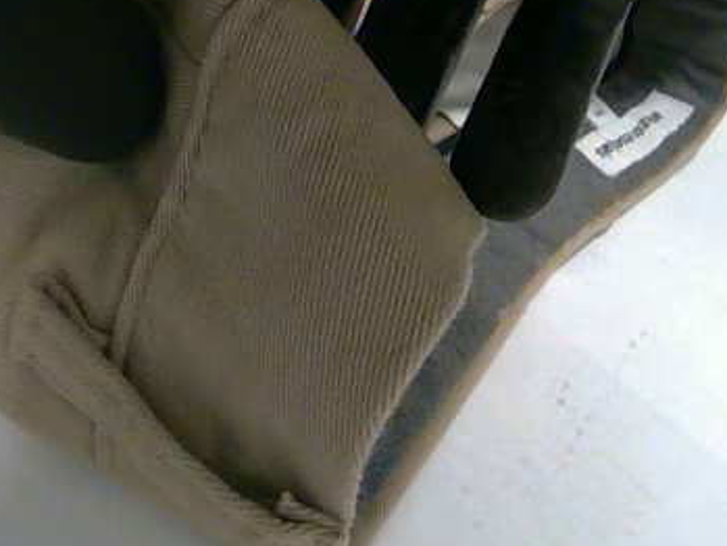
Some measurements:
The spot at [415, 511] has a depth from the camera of 157mm.
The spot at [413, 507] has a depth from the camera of 157mm.
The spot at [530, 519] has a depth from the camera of 166mm.
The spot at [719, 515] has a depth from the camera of 189mm.
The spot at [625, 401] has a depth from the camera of 203mm.
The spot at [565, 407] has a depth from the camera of 193mm.
